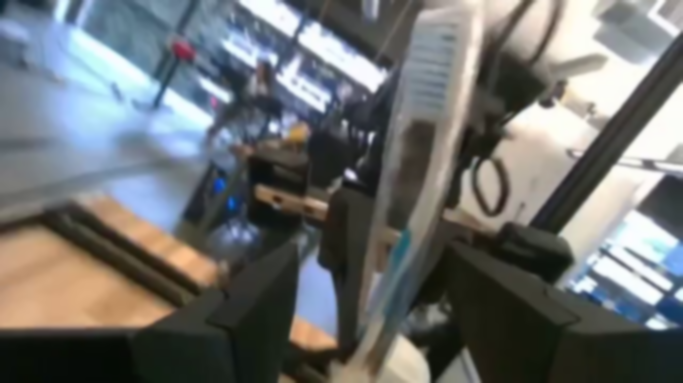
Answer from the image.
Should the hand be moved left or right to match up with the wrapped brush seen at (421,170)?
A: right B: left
A: right

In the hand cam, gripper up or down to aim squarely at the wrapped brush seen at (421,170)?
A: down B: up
B: up

